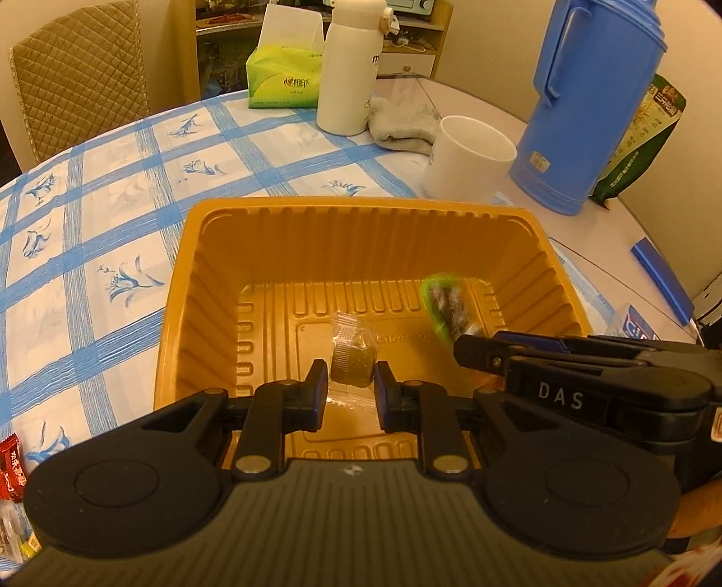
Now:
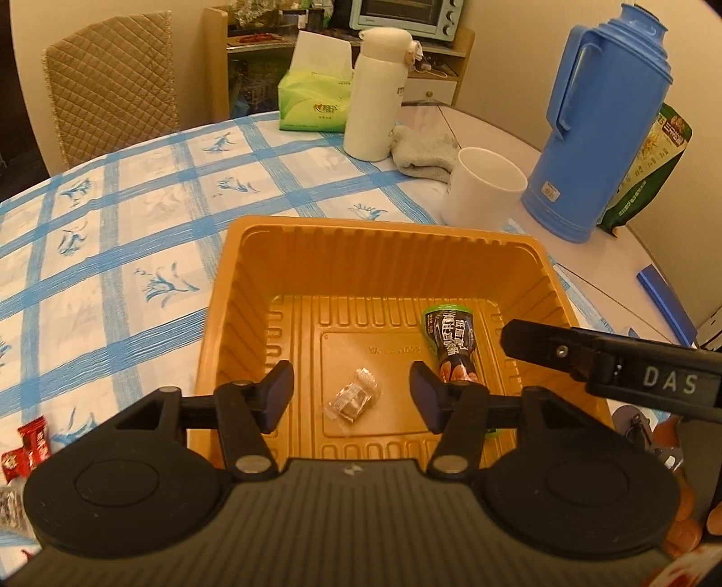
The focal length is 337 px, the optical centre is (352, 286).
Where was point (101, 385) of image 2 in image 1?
[69, 396]
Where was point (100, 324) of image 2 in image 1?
[65, 329]
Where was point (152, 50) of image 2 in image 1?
[119, 39]
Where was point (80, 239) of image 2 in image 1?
[44, 239]
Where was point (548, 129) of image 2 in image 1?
[535, 97]
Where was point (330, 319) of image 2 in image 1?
[305, 308]
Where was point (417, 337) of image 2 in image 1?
[403, 324]
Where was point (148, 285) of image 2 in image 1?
[111, 283]
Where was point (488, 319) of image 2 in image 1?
[480, 300]
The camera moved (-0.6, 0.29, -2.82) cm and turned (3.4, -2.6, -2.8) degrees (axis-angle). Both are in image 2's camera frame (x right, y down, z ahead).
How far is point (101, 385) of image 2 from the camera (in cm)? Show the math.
In image 1: (69, 396)
Lens distortion: too large to triangulate
Depth ≈ 20.9 cm
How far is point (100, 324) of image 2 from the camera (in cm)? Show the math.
In image 1: (65, 329)
Lens distortion: too large to triangulate
Depth ≈ 24.2 cm
